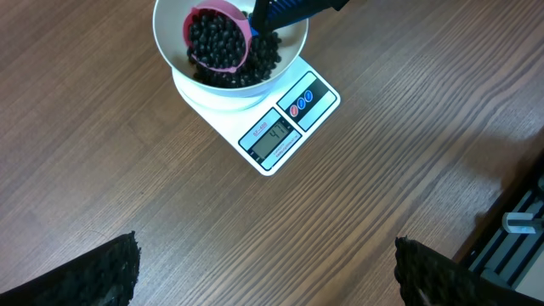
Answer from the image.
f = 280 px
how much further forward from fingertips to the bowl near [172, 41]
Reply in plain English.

0.28 m.

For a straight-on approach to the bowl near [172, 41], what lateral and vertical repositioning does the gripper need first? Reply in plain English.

Needs 0.12 m to the left and 0.05 m up to point at the bowl near [172, 41].

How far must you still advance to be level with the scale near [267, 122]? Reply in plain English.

Close to 0.27 m.

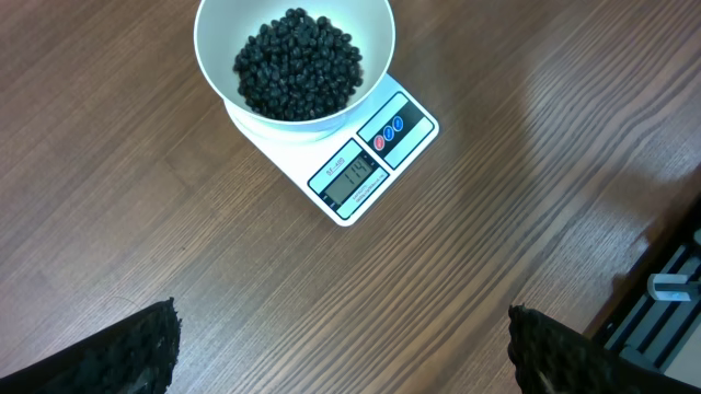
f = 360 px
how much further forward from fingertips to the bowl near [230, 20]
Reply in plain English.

0.29 m.

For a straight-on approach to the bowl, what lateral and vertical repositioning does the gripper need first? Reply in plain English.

Needs 0.11 m to the left and 0.08 m up to point at the bowl.

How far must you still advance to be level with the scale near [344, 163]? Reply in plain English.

Close to 0.27 m.

